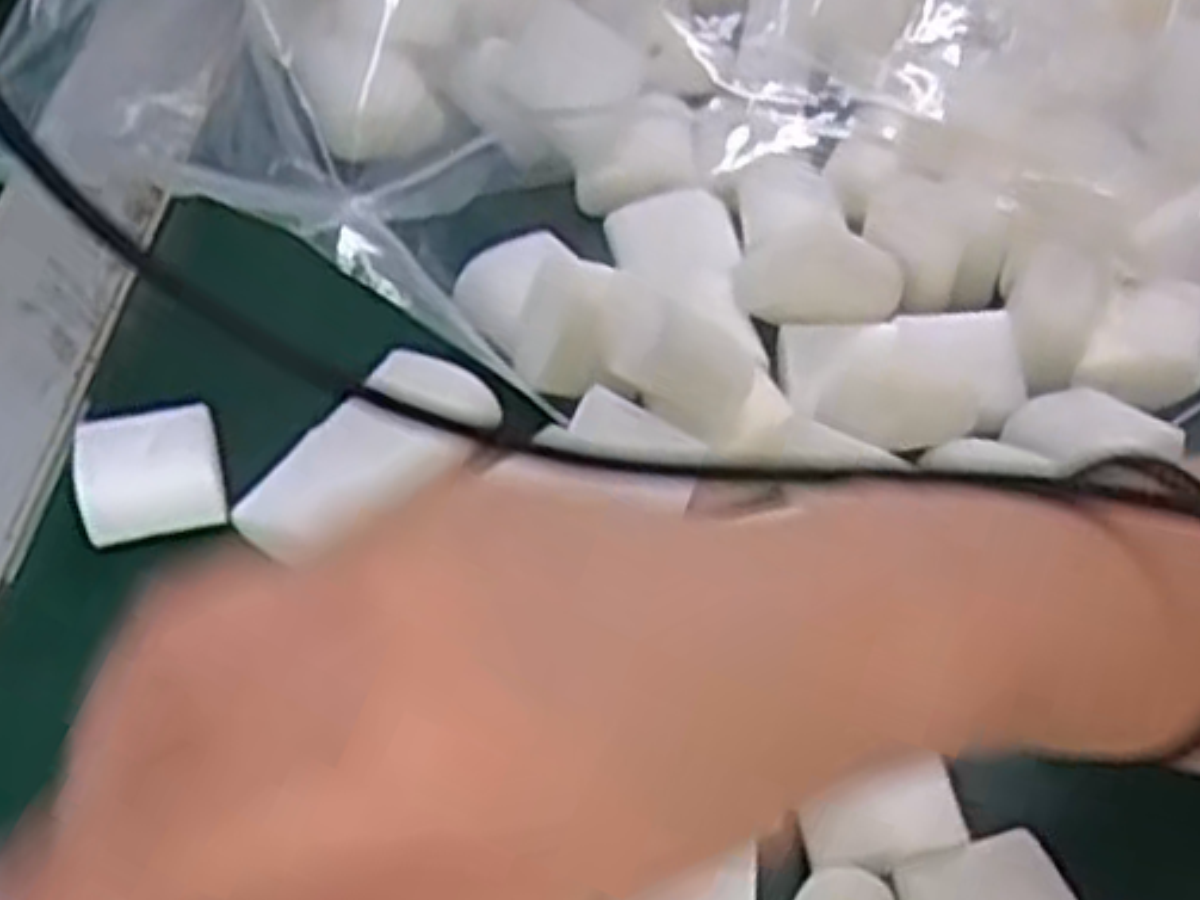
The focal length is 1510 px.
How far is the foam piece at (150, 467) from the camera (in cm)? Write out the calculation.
Edges: (73, 489), (222, 464)
Physical span ≈ 3.9 cm
Span in the image = √((222 - 73)² + (489 - 464)²) = 151 px
Depth = focal length × physical span / span in the image = 1510 × 3.9 / 151 = 39.0 cm
